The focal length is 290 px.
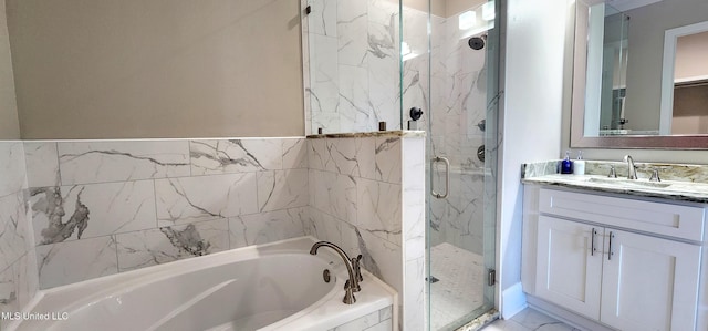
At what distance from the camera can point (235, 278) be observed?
1.68 metres

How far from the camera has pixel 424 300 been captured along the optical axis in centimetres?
138

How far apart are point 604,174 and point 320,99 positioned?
207 cm

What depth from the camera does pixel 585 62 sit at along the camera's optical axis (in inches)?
82.0

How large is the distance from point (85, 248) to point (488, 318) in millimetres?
2301

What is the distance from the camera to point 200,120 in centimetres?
167

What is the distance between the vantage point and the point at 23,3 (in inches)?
50.1

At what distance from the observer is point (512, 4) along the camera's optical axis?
5.98 feet

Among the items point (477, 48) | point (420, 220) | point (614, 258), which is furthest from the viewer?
point (477, 48)

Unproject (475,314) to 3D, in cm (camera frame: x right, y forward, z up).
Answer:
(79, 190, -97)

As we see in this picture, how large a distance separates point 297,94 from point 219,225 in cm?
96

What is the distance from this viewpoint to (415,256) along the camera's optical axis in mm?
1327

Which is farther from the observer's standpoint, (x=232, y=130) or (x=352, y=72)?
(x=352, y=72)

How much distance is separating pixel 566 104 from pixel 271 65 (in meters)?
2.15

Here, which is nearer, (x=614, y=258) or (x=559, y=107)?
(x=614, y=258)

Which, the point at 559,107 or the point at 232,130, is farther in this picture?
the point at 559,107

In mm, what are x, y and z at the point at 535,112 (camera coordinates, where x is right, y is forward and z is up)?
(1265, 2029, 369)

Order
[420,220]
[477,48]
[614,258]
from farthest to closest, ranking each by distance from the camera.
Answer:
[477,48] > [614,258] > [420,220]

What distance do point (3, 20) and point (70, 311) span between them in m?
1.26

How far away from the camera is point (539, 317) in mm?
1930

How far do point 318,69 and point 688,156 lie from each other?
7.71 feet

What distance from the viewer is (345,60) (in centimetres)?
215

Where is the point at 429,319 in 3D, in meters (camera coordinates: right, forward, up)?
(0.39, 1.52, -0.80)
